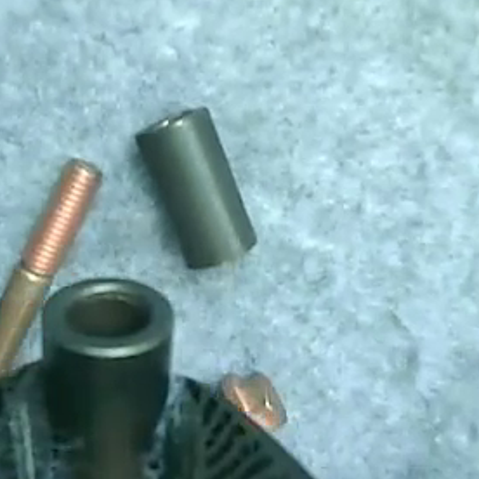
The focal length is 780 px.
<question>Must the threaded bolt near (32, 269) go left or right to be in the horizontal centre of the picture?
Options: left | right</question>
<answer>right</answer>
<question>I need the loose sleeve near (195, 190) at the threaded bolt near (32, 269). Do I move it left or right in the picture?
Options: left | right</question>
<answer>left</answer>
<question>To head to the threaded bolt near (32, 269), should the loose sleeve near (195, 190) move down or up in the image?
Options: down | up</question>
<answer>down</answer>
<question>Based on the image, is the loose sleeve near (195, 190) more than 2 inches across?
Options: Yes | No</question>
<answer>No</answer>
